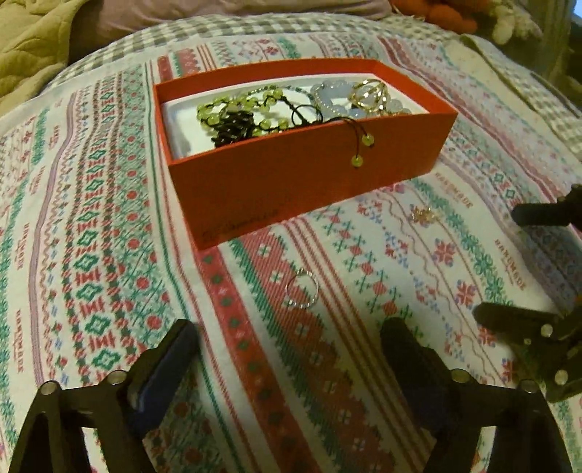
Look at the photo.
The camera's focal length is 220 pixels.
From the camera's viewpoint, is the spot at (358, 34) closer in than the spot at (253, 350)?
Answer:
No.
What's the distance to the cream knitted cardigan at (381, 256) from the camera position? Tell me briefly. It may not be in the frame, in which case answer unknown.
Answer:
unknown
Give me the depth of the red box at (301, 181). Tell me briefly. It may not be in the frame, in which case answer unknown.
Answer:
I'd say 0.124 m.
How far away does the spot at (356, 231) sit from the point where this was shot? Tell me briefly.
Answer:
The spot at (356, 231) sits about 0.143 m away.
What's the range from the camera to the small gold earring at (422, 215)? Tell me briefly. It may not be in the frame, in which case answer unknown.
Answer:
I'd say 0.154 m.
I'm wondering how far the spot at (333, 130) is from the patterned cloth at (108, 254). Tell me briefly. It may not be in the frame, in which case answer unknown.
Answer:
Roughly 0.134 m in a straight line.
